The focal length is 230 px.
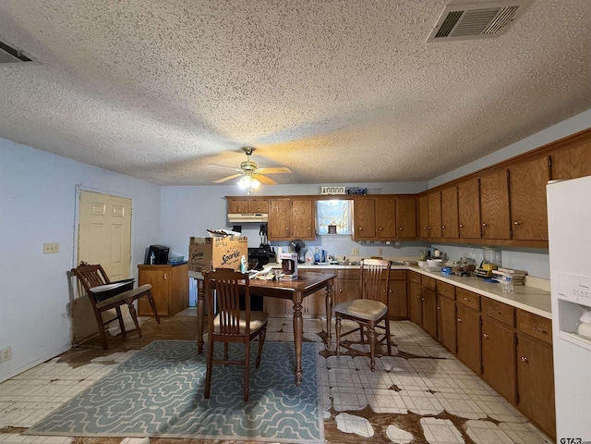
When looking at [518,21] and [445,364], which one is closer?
[518,21]

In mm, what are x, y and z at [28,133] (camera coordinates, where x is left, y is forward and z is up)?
(2581, 2209, 851)

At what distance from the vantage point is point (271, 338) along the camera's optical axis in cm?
318

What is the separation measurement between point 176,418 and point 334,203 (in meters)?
3.61

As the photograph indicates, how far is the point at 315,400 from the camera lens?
1.97 metres

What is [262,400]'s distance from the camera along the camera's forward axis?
196 centimetres

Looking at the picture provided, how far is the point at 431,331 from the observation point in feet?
10.3

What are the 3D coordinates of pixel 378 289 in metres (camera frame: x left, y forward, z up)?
(-1.06, 2.93, -0.87)

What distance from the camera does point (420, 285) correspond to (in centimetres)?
342

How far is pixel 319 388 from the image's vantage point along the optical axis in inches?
83.8

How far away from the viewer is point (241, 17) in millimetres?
1028

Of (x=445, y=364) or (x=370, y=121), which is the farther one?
(x=445, y=364)

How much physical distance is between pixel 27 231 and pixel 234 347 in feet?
8.68

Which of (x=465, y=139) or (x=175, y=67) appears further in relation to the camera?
(x=465, y=139)

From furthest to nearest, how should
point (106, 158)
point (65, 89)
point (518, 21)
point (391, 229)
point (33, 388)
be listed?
point (391, 229) > point (106, 158) > point (33, 388) > point (65, 89) > point (518, 21)

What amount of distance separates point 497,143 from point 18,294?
17.7ft

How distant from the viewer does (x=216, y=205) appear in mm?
4680

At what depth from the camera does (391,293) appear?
383cm

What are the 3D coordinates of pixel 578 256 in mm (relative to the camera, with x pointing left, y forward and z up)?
(-1448, 1171, -177)

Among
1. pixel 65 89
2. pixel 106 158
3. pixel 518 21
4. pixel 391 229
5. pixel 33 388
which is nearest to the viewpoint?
pixel 518 21

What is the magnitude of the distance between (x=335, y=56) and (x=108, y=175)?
3.84m

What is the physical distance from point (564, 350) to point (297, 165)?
2.89 meters

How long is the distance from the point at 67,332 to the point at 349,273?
3.95 metres
